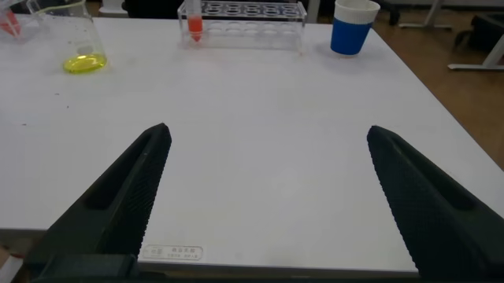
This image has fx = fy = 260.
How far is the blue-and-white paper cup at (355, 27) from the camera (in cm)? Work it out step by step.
True span ≈ 6.4 cm
Edges: (333, 24), (369, 29)
Apparent span = √((369 − 333)² + (29 − 24)²) = 36 px
Depth = focal length × true span ÷ apparent span = 260 × 6.4 ÷ 36 = 46.2 cm
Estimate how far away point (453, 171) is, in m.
0.296
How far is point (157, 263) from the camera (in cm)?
21.5
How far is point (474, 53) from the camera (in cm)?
222.0
